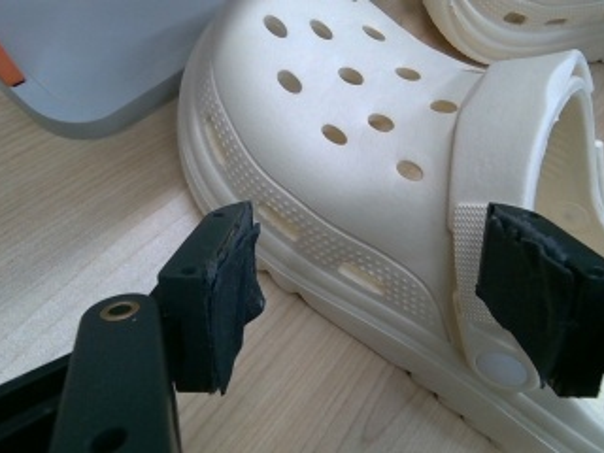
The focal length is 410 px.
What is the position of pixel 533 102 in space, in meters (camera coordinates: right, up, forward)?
(0.056, 0.030, 0.096)

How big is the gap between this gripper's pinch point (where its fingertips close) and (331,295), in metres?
0.048

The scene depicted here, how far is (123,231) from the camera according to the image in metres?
0.169

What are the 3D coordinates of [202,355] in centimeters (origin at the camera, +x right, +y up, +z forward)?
(-1.8, -2.3, 7.5)

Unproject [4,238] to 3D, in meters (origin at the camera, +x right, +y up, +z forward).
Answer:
(-0.109, -0.005, 0.158)

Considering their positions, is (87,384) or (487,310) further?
(487,310)

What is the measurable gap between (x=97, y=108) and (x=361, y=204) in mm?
120

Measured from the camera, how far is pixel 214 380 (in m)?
0.077

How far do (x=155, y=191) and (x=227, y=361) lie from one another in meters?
0.114

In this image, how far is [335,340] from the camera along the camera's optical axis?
0.174m

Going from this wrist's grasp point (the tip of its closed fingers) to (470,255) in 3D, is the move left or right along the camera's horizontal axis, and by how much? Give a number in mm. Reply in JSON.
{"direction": "right", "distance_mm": 25}

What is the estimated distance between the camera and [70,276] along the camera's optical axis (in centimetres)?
15.8

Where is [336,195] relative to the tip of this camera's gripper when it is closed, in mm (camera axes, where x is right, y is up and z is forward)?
(-6, 18, 20)

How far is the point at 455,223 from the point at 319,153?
5.3 cm

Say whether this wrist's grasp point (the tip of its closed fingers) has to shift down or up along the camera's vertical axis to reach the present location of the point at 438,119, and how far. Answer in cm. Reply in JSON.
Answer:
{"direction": "up", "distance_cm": 4.0}

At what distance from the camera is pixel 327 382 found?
16.7 cm

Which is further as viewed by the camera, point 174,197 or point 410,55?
point 174,197

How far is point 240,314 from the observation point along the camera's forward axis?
92mm

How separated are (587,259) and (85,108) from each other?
182mm

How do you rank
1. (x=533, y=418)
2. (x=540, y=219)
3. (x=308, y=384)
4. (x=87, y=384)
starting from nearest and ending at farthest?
1. (x=87, y=384)
2. (x=540, y=219)
3. (x=533, y=418)
4. (x=308, y=384)

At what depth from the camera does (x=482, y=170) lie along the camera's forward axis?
97 mm

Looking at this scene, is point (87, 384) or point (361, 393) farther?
point (361, 393)

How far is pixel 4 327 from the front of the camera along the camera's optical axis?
0.147 metres

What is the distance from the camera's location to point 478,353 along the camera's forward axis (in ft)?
0.379

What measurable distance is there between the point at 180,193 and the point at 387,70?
0.100 metres

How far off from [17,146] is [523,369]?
199mm

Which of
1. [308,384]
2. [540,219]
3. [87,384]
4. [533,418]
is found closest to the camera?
[87,384]
